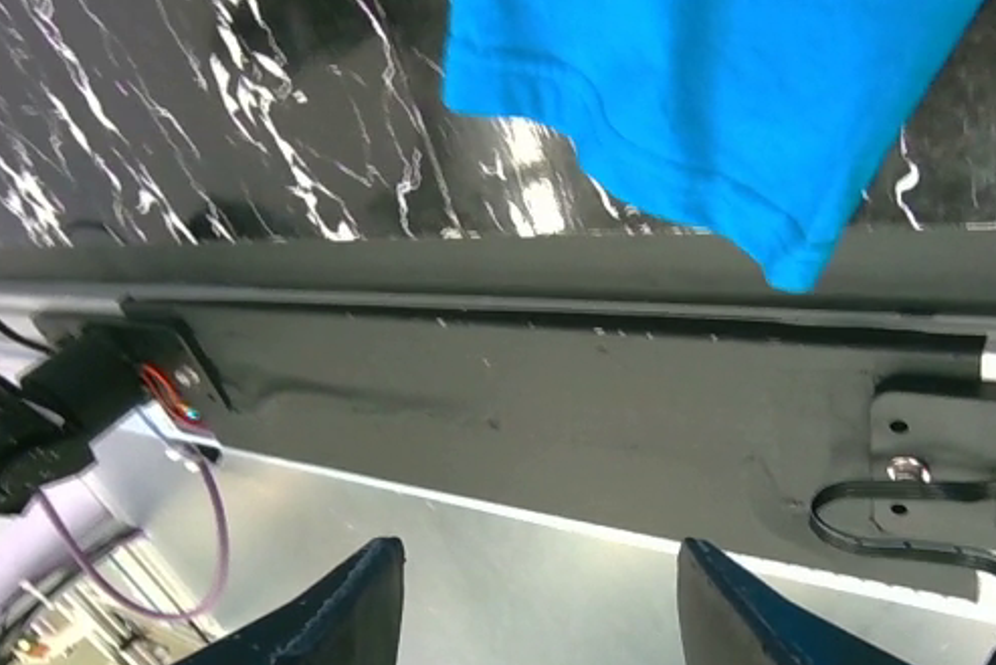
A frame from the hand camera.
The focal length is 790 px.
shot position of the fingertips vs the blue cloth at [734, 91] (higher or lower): Lower
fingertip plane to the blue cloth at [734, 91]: 15 centimetres
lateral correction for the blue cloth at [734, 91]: Right
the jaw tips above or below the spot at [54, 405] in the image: Below
